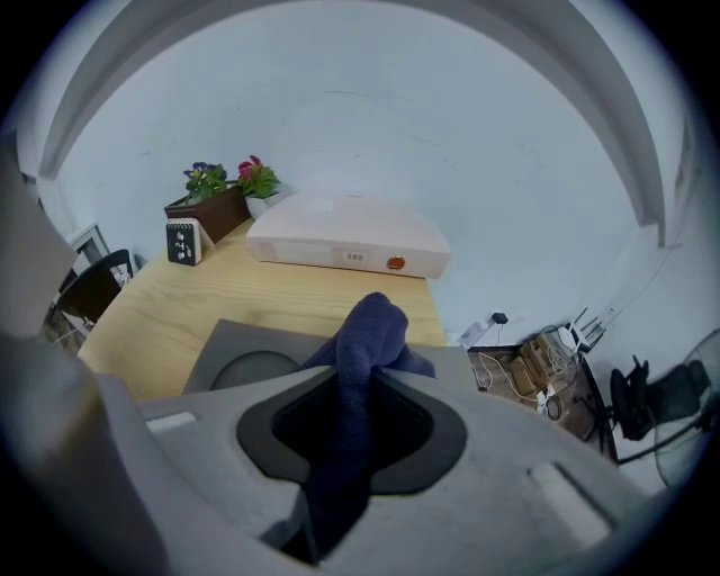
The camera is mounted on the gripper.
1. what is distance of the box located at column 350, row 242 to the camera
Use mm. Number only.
238
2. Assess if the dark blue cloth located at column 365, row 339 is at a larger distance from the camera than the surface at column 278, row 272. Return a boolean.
false
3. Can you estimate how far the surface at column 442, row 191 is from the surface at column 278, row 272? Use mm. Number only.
443
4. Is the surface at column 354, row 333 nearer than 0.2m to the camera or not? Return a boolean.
true
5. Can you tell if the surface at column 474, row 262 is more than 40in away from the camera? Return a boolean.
false
